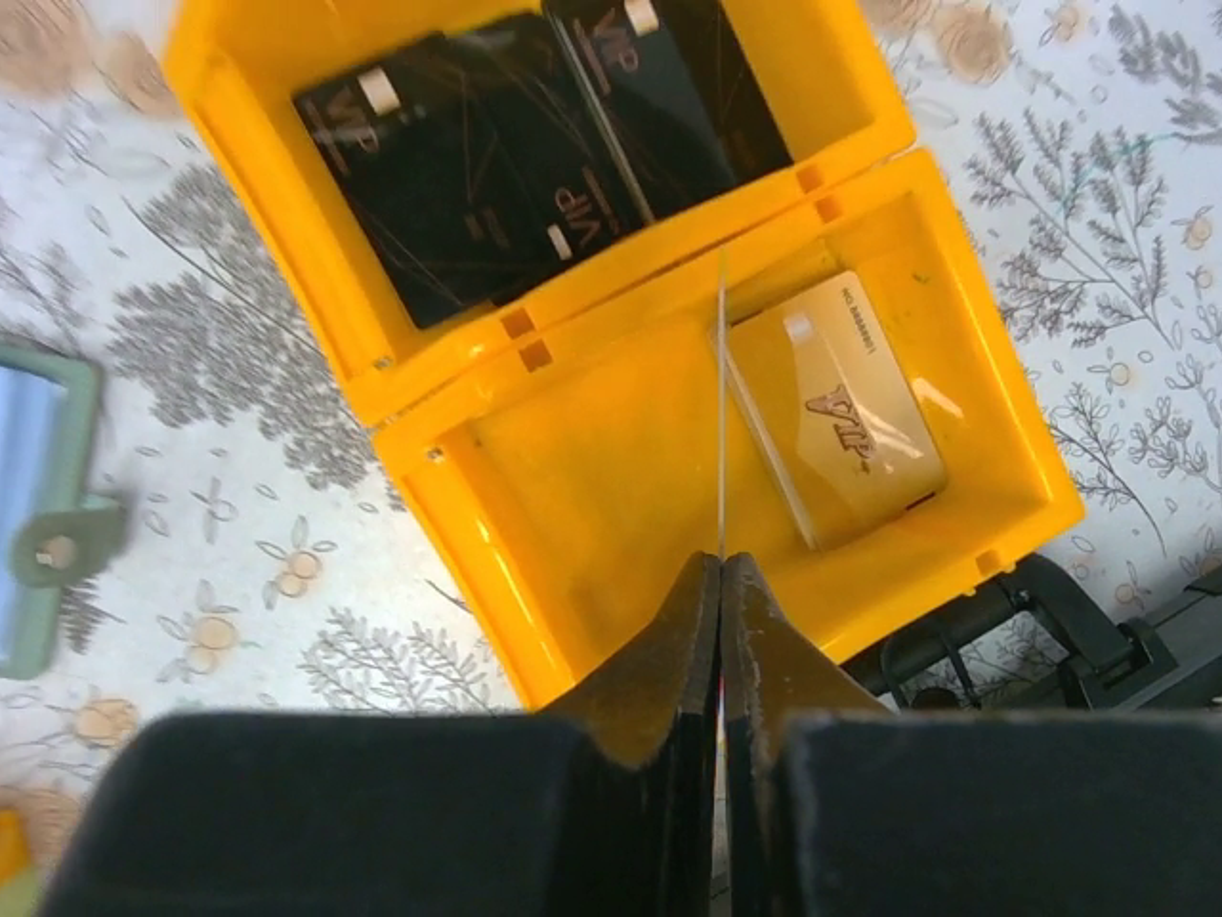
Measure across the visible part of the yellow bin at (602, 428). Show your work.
Actual size ≈ 17.9 cm
Edges: (360, 414), (906, 119)
Apparent size = √((906 - 360)² + (414 - 119)²) = 621 px
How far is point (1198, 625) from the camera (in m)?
0.302
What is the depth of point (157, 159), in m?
0.264
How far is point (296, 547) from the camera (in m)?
0.279
